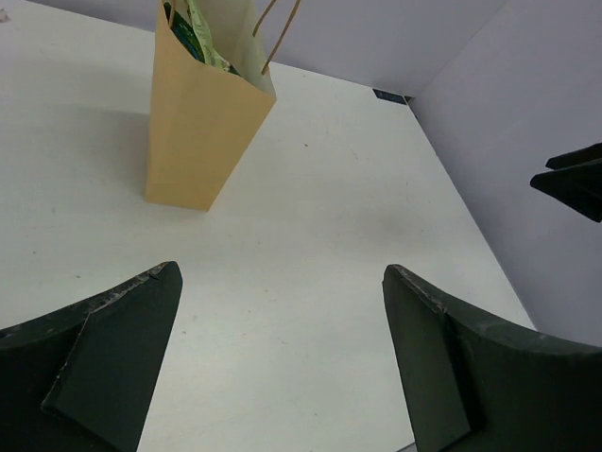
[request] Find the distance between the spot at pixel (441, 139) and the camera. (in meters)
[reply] Roughly 0.946m.
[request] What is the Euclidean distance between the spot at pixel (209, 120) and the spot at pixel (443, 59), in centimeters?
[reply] The distance is about 76.3cm.
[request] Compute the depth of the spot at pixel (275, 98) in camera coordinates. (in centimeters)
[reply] I'd estimate 35.1cm.
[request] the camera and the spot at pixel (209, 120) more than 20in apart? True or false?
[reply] False
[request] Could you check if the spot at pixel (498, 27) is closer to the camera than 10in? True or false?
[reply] False
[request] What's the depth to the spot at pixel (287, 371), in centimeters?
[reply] Looks like 43.1cm.
